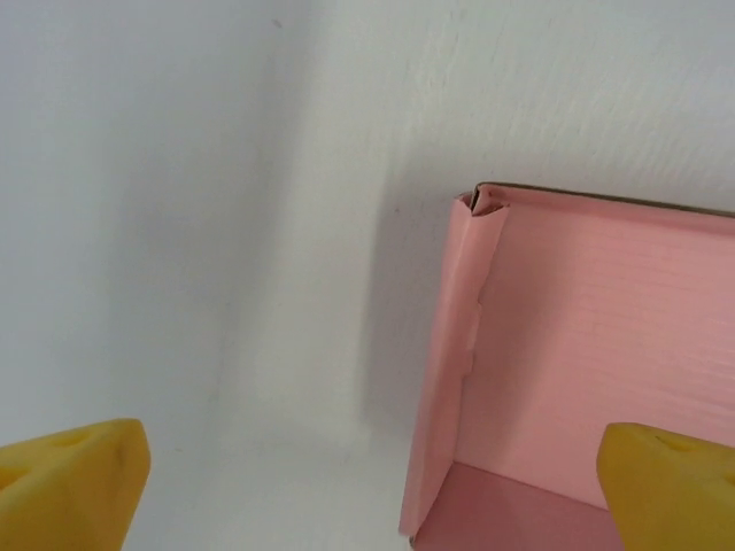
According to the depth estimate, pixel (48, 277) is 22.4cm from the camera.
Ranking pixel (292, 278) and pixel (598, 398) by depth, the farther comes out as pixel (292, 278).
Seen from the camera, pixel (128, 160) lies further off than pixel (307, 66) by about 3.7cm.
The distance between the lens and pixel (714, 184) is 11.8cm.
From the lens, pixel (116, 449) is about 8.4cm away.
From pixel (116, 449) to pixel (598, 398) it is 13.4cm.
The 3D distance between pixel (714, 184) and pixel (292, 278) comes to 13.4cm.
